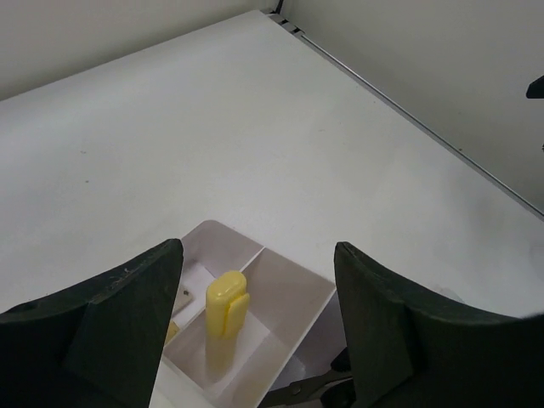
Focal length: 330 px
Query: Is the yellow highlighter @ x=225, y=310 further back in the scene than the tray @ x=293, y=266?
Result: No
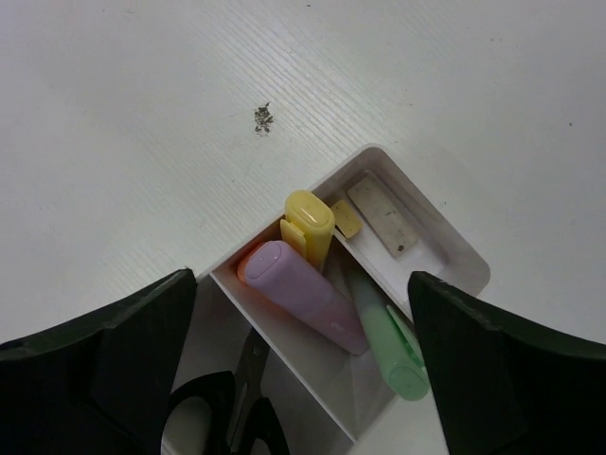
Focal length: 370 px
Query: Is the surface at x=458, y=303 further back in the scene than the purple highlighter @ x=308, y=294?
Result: No
